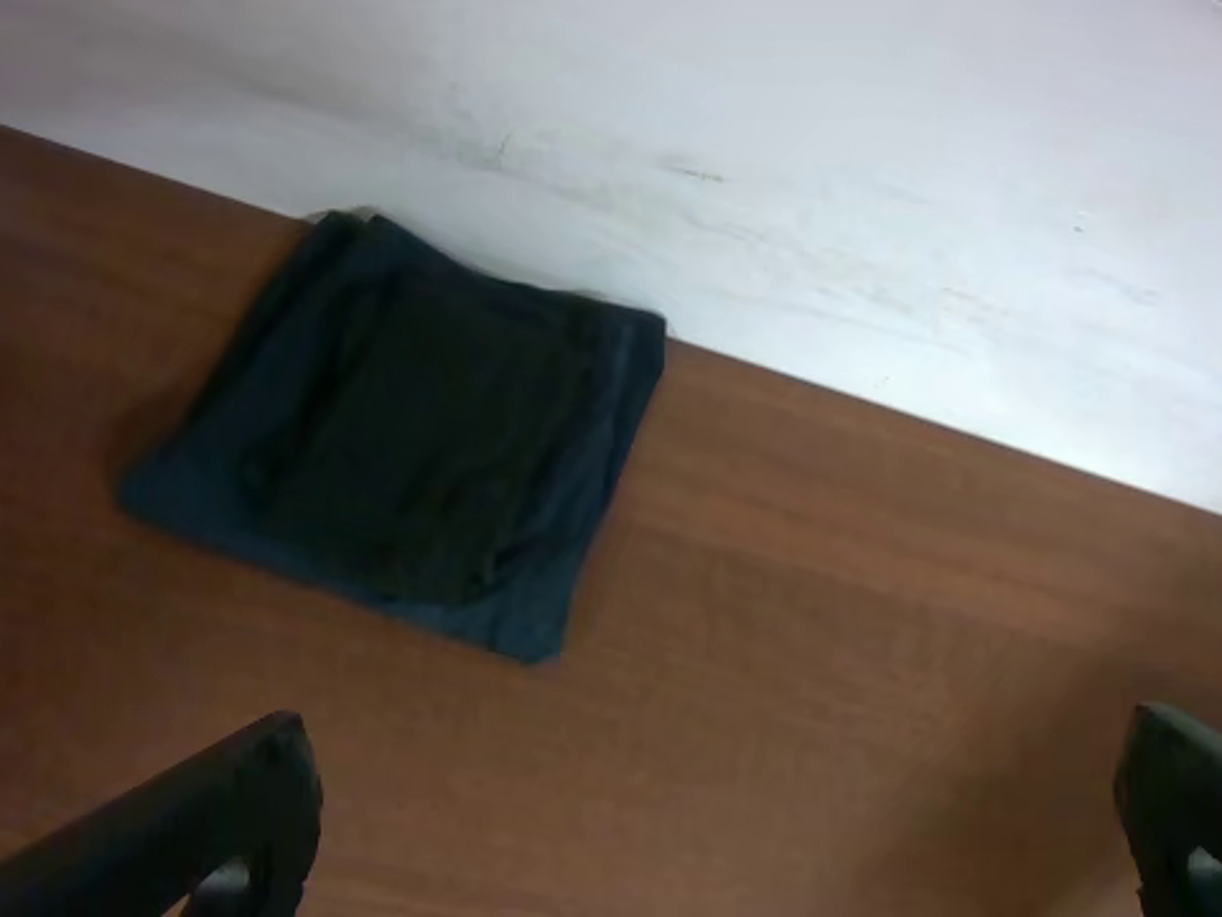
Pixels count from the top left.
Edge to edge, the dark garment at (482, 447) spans 25.3 cm.
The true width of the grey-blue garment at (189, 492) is 25.1 cm.
